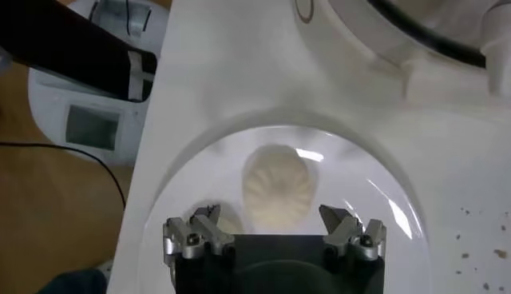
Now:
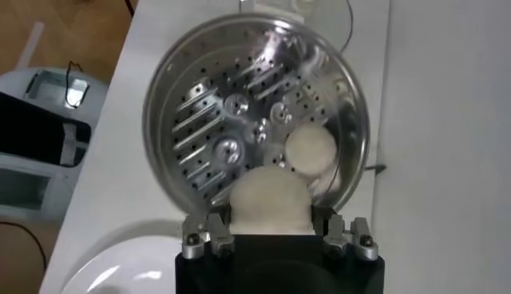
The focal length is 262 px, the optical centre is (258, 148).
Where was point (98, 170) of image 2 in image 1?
[186, 42]
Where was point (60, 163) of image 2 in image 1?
[128, 98]
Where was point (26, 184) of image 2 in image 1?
[98, 122]
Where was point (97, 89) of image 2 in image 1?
[158, 14]
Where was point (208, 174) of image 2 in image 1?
out of view
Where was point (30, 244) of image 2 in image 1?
[108, 191]
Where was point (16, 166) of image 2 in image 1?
[86, 103]
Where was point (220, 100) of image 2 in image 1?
out of view
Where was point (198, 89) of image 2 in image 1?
out of view
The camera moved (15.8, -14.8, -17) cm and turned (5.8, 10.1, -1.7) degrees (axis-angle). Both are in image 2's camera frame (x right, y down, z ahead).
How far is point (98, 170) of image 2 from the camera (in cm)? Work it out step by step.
Match in image 1: (186, 42)
Lens distortion: small
Corrected for the turn = (186, 42) rotated by (-5.8, -10.1, 1.7) degrees = (140, 63)
Parallax in y = 63 - 170 = -107 px
Pixels from centre = 63 - 148 = -85 px
Depth = (focal length * move down - pixels from centre * move ahead) / parallax = (262 * (-14.8) - (-85) * (-17)) / (-107) = (-3877.6 - 1445) / (-107) = -5322.6 / (-107) = 49.7 cm
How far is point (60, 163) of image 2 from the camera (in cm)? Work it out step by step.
Match in image 1: (128, 98)
Lens distortion: small
Corrected for the turn = (128, 98) rotated by (-5.8, -10.1, 1.7) degrees = (68, 116)
Parallax in y = 116 - 163 = -47 px
Pixels from centre = 116 - 148 = -32 px
Depth = (focal length * move down - pixels from centre * move ahead) / parallax = (262 * (-14.8) - (-32) * (-17)) / (-47) = (-3877.6 - 544) / (-47) = -4421.6 / (-47) = 94.1 cm
